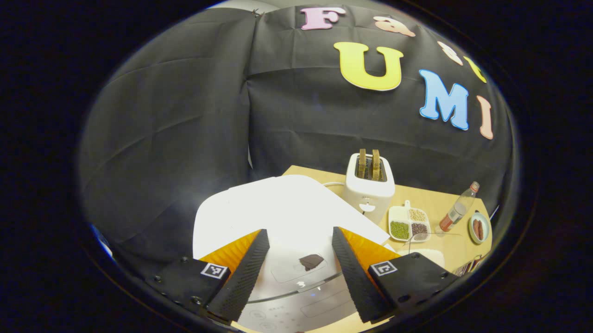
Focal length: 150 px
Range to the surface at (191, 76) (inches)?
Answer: 14.5 in
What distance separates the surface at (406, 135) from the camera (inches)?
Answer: 17.5 in
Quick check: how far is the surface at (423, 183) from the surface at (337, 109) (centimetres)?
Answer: 54.0 cm
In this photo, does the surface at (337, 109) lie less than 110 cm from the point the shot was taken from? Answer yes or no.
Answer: yes
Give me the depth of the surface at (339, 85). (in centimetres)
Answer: 46.6 cm
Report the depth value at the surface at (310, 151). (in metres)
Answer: 0.659 m
